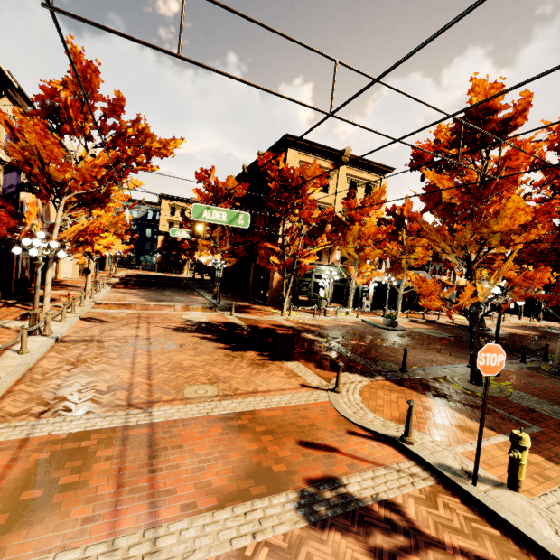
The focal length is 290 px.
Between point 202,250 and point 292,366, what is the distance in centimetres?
1831

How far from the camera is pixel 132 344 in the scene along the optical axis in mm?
10941

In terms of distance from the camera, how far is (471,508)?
457 centimetres

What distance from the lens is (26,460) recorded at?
463 cm

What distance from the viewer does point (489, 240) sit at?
934 cm

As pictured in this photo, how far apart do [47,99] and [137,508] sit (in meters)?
15.8

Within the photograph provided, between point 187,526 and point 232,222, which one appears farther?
point 232,222

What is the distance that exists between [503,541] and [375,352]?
940 centimetres

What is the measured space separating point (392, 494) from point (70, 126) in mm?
17153

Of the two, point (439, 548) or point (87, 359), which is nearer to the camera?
point (439, 548)

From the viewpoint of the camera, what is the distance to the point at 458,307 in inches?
365

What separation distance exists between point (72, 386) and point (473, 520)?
8594 millimetres

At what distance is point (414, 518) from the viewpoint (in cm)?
427

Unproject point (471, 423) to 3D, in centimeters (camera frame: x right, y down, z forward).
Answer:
(473, 353, 715)

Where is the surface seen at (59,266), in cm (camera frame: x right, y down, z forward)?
(-2154, -137, 2826)

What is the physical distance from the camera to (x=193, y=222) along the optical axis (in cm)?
1173

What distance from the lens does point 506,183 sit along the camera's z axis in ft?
30.4

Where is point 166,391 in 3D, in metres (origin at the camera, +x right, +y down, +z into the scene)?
(-2.90, 2.86, 7.45)

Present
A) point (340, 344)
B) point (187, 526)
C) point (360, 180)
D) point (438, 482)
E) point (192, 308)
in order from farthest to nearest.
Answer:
point (360, 180), point (192, 308), point (340, 344), point (438, 482), point (187, 526)

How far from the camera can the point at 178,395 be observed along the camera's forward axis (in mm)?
7323

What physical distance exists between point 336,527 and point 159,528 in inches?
91.6

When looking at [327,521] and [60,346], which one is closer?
[327,521]

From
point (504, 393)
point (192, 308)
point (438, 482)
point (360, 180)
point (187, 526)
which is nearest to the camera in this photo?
point (187, 526)
